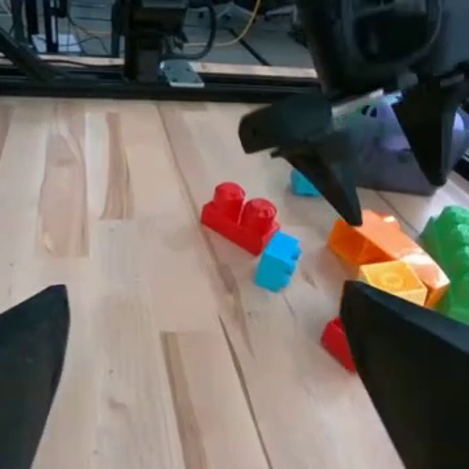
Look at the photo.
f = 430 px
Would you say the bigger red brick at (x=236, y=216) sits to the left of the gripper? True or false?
False
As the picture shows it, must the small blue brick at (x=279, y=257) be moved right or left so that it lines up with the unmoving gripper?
left
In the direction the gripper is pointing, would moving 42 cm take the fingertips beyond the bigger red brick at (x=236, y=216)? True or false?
True
